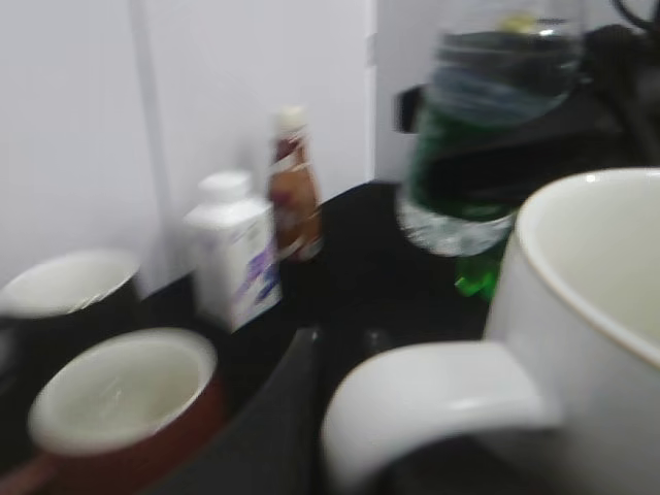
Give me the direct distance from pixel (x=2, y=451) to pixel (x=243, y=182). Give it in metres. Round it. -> approx. 0.25 metres
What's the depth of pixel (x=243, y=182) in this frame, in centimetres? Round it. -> approx. 44 centimetres
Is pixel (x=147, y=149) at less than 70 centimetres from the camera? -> yes
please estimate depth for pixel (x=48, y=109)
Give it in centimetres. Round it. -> approx. 39 centimetres
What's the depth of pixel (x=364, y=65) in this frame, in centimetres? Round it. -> approx. 76 centimetres
